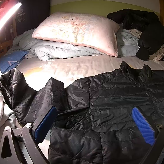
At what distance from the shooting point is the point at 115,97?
0.25 metres

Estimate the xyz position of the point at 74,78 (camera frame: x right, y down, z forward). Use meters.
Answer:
(-0.033, -0.015, 0.403)

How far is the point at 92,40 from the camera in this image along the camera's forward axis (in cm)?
54.2

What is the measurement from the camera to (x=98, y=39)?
53.3 centimetres

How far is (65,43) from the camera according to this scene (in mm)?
602

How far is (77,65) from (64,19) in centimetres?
37.9

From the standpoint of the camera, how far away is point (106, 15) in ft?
2.42

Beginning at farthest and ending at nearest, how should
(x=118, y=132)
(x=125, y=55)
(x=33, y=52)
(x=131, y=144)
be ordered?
(x=33, y=52) > (x=125, y=55) > (x=118, y=132) > (x=131, y=144)

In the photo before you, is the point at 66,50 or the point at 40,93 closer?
the point at 40,93

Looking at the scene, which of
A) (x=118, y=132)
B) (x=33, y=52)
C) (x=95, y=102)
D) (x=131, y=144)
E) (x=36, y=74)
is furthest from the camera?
(x=33, y=52)

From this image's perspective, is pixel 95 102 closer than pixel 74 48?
Yes

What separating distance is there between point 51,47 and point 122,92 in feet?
1.88

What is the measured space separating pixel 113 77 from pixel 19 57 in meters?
0.80

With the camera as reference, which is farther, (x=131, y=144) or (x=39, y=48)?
(x=39, y=48)

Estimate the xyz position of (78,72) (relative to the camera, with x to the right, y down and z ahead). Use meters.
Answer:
(-0.019, -0.046, 0.443)

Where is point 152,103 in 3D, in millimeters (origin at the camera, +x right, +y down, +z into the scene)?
(206, 66, 199)

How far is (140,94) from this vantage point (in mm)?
242

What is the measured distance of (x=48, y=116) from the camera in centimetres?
9.0

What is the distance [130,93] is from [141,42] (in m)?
0.48

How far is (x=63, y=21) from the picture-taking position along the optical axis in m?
0.52

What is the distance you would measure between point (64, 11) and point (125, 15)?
0.64 m

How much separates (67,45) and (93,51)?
0.615 feet

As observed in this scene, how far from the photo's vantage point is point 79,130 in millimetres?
151
